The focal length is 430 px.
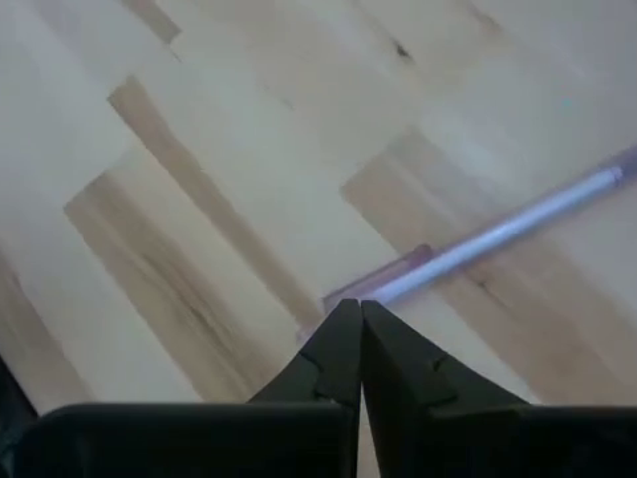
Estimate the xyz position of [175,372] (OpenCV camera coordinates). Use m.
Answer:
(-0.053, 0.049, 0.159)

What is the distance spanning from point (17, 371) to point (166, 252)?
0.246 ft

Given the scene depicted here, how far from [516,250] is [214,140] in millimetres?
122

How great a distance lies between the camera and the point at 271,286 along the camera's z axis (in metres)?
0.160

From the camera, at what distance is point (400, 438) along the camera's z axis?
7.0 centimetres

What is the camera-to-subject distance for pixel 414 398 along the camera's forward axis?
6.2cm

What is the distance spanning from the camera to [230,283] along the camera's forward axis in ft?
0.531

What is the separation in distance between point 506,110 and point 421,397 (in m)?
0.132

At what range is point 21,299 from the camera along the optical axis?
0.173 m

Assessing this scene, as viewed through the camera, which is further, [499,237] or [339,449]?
[499,237]

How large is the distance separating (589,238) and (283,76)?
12.9 cm

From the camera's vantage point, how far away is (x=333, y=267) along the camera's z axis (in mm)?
158

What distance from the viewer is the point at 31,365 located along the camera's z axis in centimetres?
16.7

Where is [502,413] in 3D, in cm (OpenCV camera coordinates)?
(1.7, 1.6, 4.0)

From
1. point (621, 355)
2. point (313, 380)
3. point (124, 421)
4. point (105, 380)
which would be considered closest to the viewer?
point (124, 421)

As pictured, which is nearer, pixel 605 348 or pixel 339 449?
pixel 339 449

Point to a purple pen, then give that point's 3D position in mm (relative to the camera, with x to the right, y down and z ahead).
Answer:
[516, 227], at (69, -4, 151)

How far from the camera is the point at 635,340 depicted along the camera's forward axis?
139 millimetres
